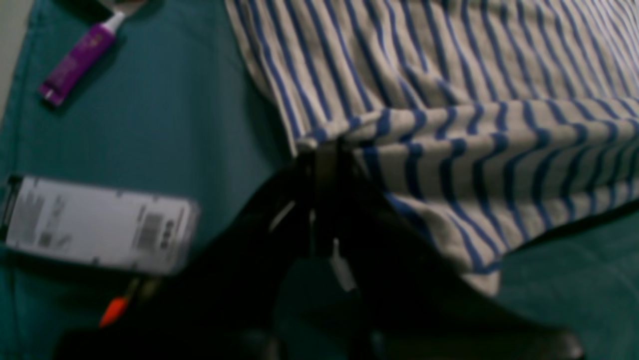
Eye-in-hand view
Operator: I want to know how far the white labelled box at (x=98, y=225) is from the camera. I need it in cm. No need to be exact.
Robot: 17
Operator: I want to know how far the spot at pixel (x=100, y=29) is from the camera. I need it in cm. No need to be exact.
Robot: 21
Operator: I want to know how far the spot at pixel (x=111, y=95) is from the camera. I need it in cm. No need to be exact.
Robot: 22
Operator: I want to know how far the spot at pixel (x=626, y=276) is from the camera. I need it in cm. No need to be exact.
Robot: 21
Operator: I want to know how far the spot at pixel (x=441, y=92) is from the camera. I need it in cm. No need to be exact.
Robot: 22
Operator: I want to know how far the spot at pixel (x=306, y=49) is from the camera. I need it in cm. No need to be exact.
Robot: 23
